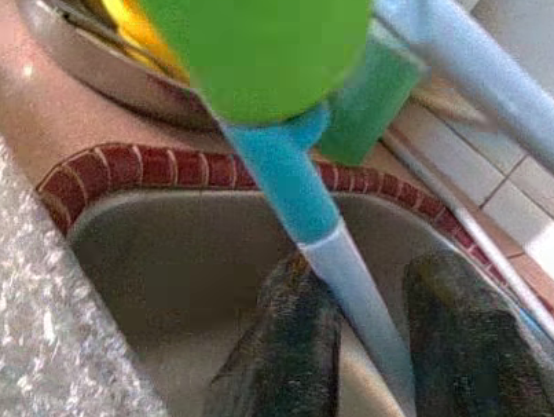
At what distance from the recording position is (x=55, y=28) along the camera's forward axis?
26.8 centimetres

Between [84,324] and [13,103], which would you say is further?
[13,103]

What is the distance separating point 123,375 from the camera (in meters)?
0.129

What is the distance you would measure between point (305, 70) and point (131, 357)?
9.7 cm

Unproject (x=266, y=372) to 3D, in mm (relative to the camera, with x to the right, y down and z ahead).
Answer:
(-1, 19, 64)

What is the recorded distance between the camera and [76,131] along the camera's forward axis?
0.242m

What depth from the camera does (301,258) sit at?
0.090 m

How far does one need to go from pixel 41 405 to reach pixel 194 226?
18.5 cm

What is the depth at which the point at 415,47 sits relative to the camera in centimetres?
6.7

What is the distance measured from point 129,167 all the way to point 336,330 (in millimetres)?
192

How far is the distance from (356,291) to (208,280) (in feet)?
0.865

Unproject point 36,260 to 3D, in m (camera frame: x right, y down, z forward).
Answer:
(-0.060, 0.013, 0.144)

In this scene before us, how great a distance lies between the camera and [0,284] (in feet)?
0.436

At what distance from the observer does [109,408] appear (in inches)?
4.71

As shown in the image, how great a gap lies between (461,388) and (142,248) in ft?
0.762

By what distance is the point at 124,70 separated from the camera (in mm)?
268

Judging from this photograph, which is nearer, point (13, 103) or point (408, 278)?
point (408, 278)

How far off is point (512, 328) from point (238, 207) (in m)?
0.251

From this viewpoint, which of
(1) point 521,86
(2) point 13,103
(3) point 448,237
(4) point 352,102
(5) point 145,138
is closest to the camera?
(1) point 521,86

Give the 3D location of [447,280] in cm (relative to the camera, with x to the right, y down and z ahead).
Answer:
(2.5, 1.1, 8.1)

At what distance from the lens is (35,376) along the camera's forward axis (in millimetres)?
118

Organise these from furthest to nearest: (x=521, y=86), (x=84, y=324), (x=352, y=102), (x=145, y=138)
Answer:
(x=352, y=102) > (x=145, y=138) > (x=84, y=324) > (x=521, y=86)

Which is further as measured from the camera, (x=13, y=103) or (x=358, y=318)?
(x=13, y=103)
